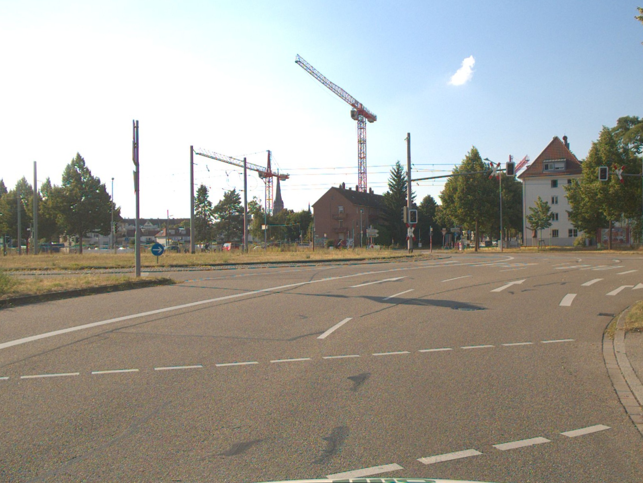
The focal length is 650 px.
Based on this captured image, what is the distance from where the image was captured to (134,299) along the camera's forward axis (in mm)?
16502

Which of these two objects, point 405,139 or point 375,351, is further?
point 405,139

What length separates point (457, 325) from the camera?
11.3 m

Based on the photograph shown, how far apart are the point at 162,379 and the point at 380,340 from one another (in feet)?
12.1

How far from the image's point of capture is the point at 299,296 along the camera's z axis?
1723cm

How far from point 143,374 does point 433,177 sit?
42.5 metres

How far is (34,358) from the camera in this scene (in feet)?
27.7

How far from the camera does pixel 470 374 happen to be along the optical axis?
23.7ft

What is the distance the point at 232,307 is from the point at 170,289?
5.29 metres

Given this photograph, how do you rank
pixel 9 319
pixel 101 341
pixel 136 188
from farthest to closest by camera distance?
pixel 136 188 > pixel 9 319 > pixel 101 341

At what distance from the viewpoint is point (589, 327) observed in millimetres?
11015

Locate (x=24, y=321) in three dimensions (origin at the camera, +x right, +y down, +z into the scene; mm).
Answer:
(-5504, 1406, 12301)

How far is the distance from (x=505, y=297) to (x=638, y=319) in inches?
213

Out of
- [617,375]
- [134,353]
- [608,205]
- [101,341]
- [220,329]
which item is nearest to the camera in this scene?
[617,375]

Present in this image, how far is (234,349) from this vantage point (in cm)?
908

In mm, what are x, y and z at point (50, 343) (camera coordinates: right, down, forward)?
(-3950, 1415, 9668)

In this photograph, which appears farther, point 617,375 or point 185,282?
point 185,282

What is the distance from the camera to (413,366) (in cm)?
780

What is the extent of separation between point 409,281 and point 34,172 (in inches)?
1970

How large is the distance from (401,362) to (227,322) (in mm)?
4760

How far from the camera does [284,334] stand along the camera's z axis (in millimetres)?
10566

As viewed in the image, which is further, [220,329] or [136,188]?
[136,188]

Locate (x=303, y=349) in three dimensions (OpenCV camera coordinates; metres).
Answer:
(-0.25, 1.43, 9.00)
